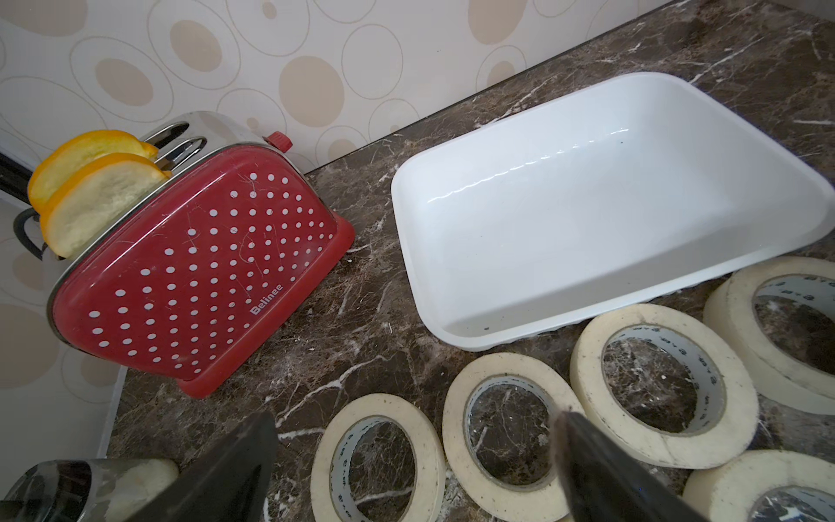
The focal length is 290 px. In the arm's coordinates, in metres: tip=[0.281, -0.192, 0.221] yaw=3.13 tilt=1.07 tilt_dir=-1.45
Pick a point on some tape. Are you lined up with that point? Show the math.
Tape: pixel (375, 408)
Where the gripper would land if it went straight down: (465, 451)
Gap right in the picture: about -0.080 m
Gap up in the picture: about 0.033 m
Picture right, in the arm's axes = (cos(yaw), sin(yaw)) = (cos(3.13), sin(3.13)) = (-1.000, 0.012)
Picture up, in the arm's axes = (-sin(yaw), cos(yaw)) = (-0.012, -1.000)
Move = gap right * picture right + gap up * picture up = -0.080 * (-1.000, 0.012) + 0.033 * (-0.012, -1.000) = (0.080, -0.034) m
New position = tip + move = (0.281, -0.192) + (0.080, -0.034) = (0.361, -0.226) m
Length of the move = sqrt(0.080^2 + (-0.034)^2) = 0.087 m
Lined up (within 0.02 m)? 0.087 >= 0.02, so no
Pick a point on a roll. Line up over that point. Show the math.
Roll: pixel (535, 503)
Where the gripper would land if it went straight down: (465, 451)
Gap right in the picture: about 0.047 m
Gap up in the picture: about -0.030 m
Picture right, in the arm's axes = (cos(yaw), sin(yaw)) = (cos(3.13), sin(3.13)) = (-1.000, 0.012)
Picture up, in the arm's axes = (-sin(yaw), cos(yaw)) = (-0.012, -1.000)
Move = gap right * picture right + gap up * picture up = 0.047 * (-1.000, 0.012) + (-0.030) * (-0.012, -1.000) = (-0.047, 0.031) m
New position = tip + move = (0.281, -0.192) + (-0.047, 0.031) = (0.234, -0.161) m
Length of the move = sqrt((-0.047)^2 + 0.031^2) = 0.056 m
Already lined up (within 0.02 m)? 0.056 >= 0.02, so no
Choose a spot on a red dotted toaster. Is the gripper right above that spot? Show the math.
Red dotted toaster: pixel (181, 289)
Where the gripper would land if it went straight down: (465, 451)
Gap right in the picture: about -0.248 m
Gap up in the picture: about 0.122 m
Picture right, in the arm's axes = (cos(yaw), sin(yaw)) = (cos(3.13), sin(3.13)) = (-1.000, 0.012)
Picture up, in the arm's axes = (-sin(yaw), cos(yaw)) = (-0.012, -1.000)
Move = gap right * picture right + gap up * picture up = -0.248 * (-1.000, 0.012) + 0.122 * (-0.012, -1.000) = (0.247, -0.125) m
New position = tip + move = (0.281, -0.192) + (0.247, -0.125) = (0.528, -0.317) m
Length of the move = sqrt(0.247^2 + (-0.125)^2) = 0.277 m
Lined up (within 0.02 m)? 0.277 >= 0.02, so no
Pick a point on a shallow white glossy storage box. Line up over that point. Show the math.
Shallow white glossy storage box: pixel (622, 192)
Where the gripper would land if it went straight down: (465, 451)
Gap right in the picture: about 0.211 m
Gap up in the picture: about 0.249 m
Picture right, in the arm's axes = (cos(yaw), sin(yaw)) = (cos(3.13), sin(3.13)) = (-1.000, 0.012)
Picture up, in the arm's axes = (-sin(yaw), cos(yaw)) = (-0.012, -1.000)
Move = gap right * picture right + gap up * picture up = 0.211 * (-1.000, 0.012) + 0.249 * (-0.012, -1.000) = (-0.214, -0.246) m
New position = tip + move = (0.281, -0.192) + (-0.214, -0.246) = (0.067, -0.438) m
Length of the move = sqrt((-0.214)^2 + (-0.246)^2) = 0.326 m
Already lined up (within 0.02 m)? 0.326 >= 0.02, so no
